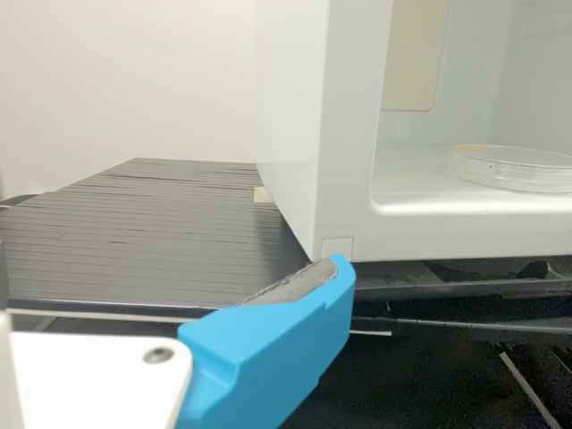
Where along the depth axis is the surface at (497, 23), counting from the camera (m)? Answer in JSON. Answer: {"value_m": 0.478}
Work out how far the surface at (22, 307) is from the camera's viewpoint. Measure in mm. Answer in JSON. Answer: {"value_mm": 271}
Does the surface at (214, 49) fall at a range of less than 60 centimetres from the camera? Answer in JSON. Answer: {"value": false}
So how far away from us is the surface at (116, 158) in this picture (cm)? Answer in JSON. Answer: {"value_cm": 108.6}
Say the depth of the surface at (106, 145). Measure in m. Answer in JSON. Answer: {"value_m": 1.076}
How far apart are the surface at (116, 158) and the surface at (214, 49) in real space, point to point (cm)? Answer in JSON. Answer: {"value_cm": 39.0}
